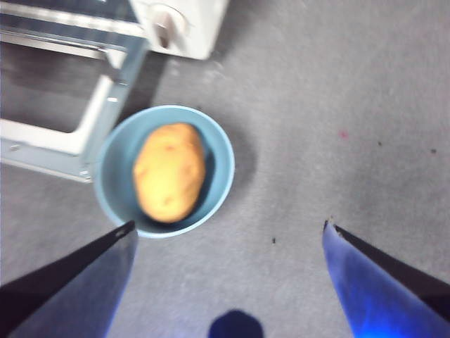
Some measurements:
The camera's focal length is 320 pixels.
Input: Would a 10 cm advance of the TCP along its approach vector fall short of the bowl at x=221, y=165? Return a boolean.
Output: true
Input: Is the gripper's aim off the bowl at x=221, y=165 by no more than 2 cm? Return a boolean.
Output: false
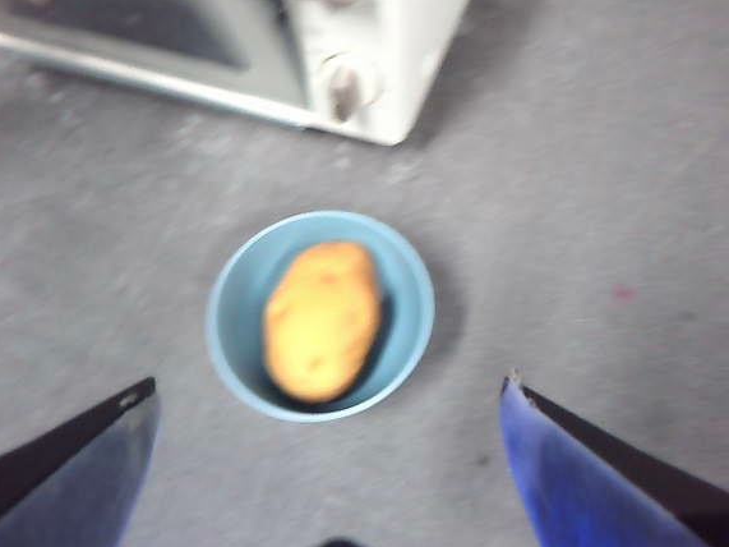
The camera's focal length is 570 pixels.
Input: Would a 10 cm advance of the TCP along its approach vector fall short of the bowl at x=410, y=285? Return a boolean.
Output: true
Input: Is the gripper's aim off the bowl at x=410, y=285 by no more than 5 cm? Return a boolean.
Output: false
